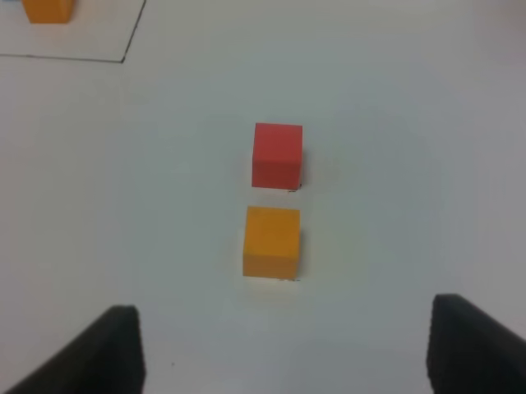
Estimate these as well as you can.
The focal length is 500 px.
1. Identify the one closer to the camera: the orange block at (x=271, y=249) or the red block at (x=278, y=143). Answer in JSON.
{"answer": "orange block"}
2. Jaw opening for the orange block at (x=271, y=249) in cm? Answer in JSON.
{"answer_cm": 4.1}
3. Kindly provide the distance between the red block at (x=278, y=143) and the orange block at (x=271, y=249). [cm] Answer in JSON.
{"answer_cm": 10.0}
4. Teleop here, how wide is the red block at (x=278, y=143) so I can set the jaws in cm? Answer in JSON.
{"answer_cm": 4.0}
